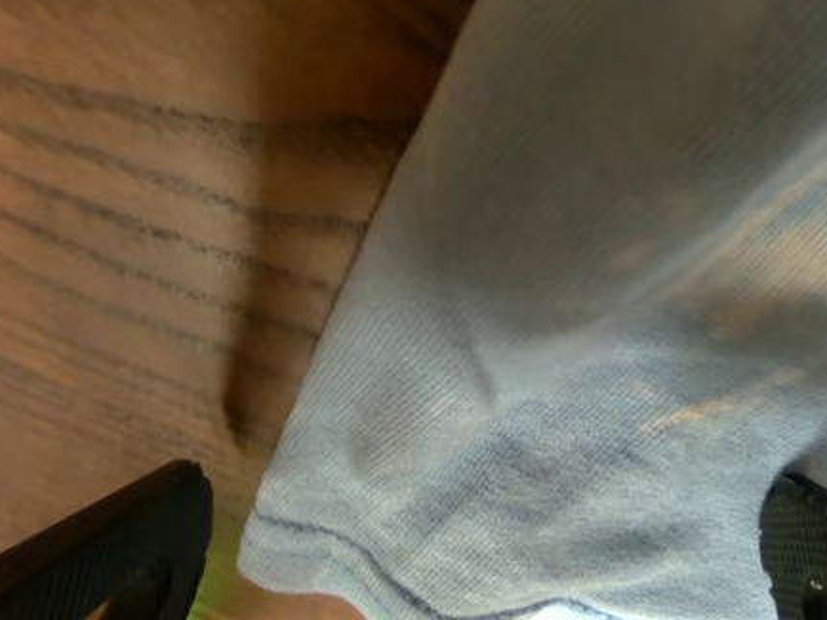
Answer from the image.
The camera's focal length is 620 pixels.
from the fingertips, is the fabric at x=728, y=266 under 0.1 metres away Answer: yes
